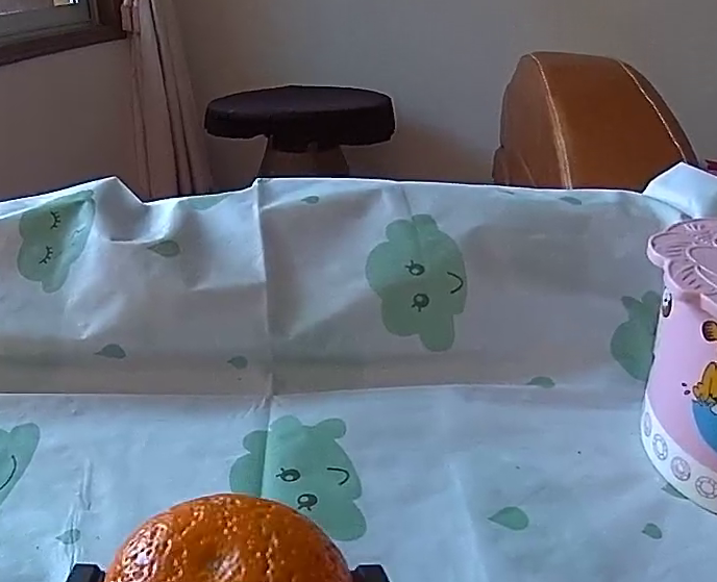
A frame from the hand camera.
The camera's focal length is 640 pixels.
Input: Tell me whether the surface at column 219, row 62 is closer to the camera than the surface at column 489, row 304. Return JSON.
Output: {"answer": false}
Input: Compare the surface at column 573, row 413 with the surface at column 128, row 103: which one is closer to the camera? Return JSON.
Output: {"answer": "surface at column 573, row 413"}
Input: Tell me how far into the scene the surface at column 77, row 49 sits, measured from the camera. Give it in meters. Round it. Return JSON.
Output: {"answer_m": 1.8}
